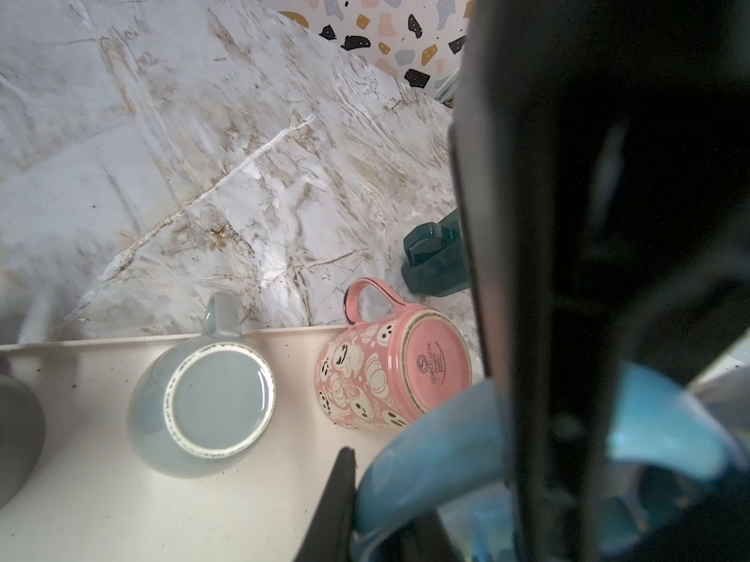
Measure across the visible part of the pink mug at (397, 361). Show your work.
Physical size ≈ 9.9 cm
Edges: (369, 427), (422, 305)
Size in the image = √((422 − 369)² + (427 − 305)²) = 133 px
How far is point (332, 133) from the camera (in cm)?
42.6
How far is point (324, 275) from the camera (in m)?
0.346
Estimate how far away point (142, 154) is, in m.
0.276
